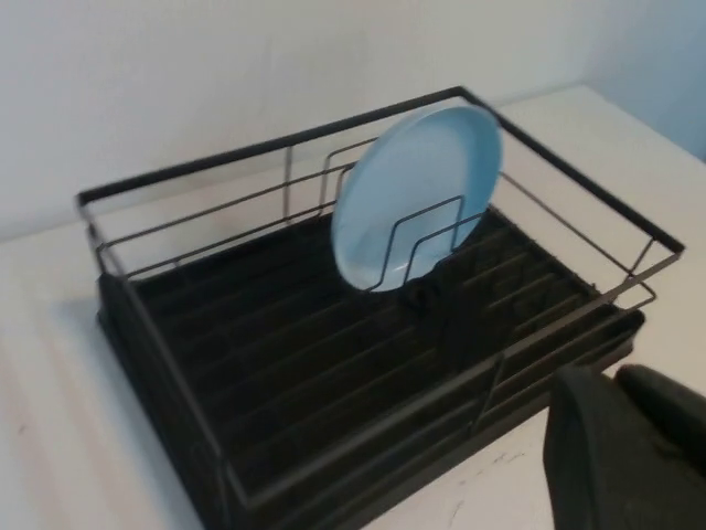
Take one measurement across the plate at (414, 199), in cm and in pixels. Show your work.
Physical size ≈ 17.8 cm
Opposite edges: (339, 271), (493, 117)
Apparent size = √((493 - 339)² + (271 - 117)²) = 218 px
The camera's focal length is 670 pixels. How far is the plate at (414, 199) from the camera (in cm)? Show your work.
Depth = focal length × physical size / apparent size = 670 × 17.8 / 218 = 54.7 cm
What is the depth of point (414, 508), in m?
0.49
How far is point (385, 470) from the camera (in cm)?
48.0
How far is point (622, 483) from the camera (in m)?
0.08
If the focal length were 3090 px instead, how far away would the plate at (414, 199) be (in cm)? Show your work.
Depth = focal length × physical size / apparent size = 3090 × 17.8 / 218 = 252.3 cm
